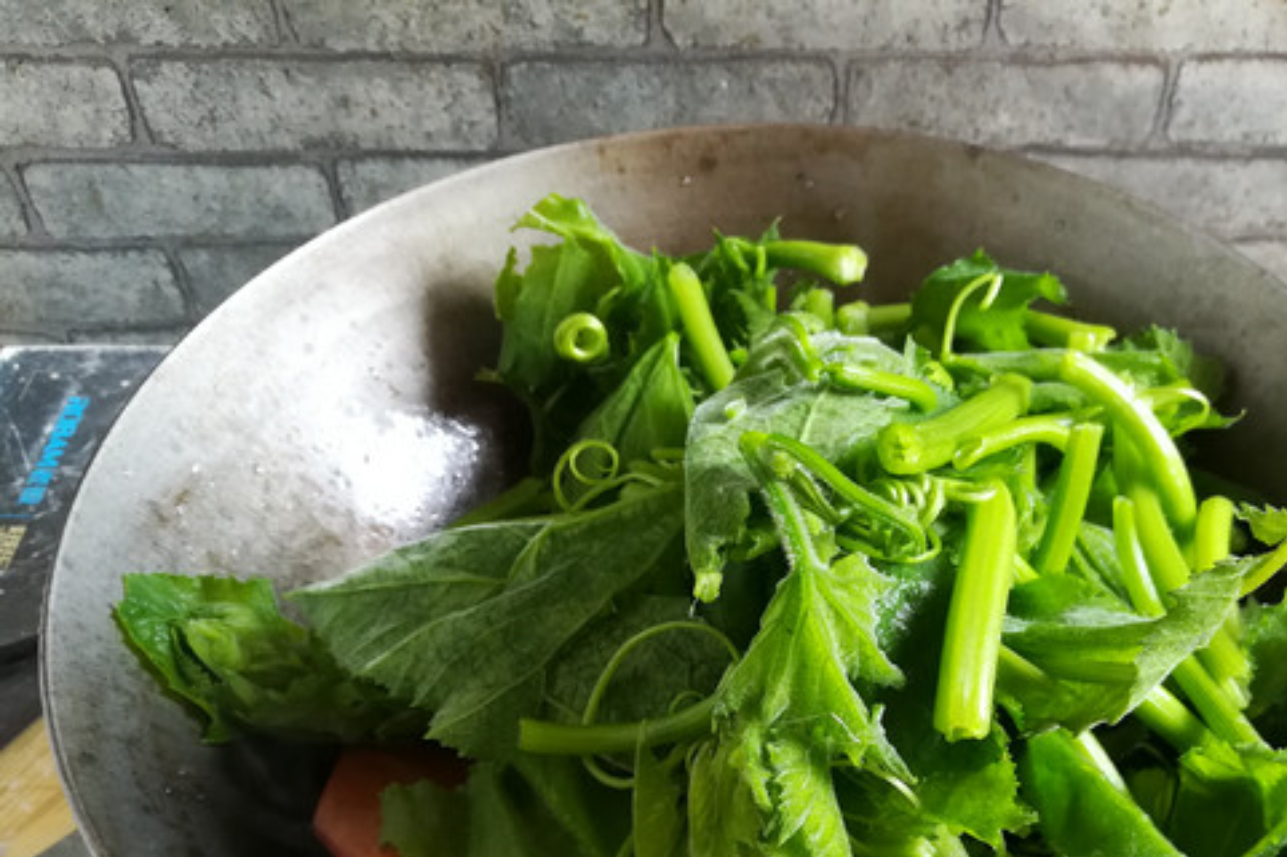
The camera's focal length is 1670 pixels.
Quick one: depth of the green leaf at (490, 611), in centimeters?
Somewhere near 37.5 centimeters.
